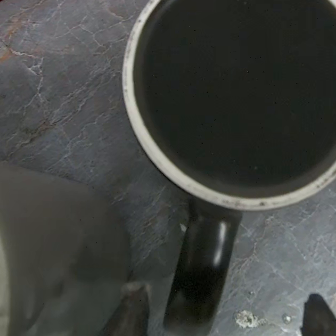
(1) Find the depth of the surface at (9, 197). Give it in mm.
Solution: 103
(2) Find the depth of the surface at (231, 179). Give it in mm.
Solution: 104
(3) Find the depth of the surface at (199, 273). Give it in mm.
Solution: 118
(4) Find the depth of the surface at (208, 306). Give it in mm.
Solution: 120
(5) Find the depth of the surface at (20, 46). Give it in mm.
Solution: 220
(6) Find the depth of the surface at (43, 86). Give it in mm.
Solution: 216
